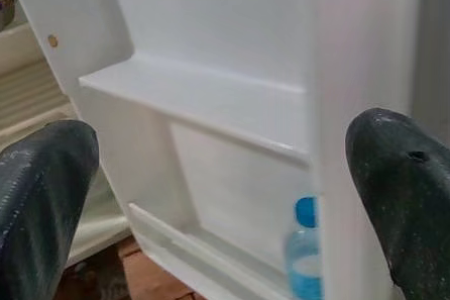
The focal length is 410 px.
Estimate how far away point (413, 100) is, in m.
0.27
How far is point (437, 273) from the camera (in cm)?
6.9
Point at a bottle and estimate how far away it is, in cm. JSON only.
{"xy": [302, 244], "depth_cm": 42.4}
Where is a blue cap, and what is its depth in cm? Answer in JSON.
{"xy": [304, 219], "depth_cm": 39.2}
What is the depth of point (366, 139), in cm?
9.2
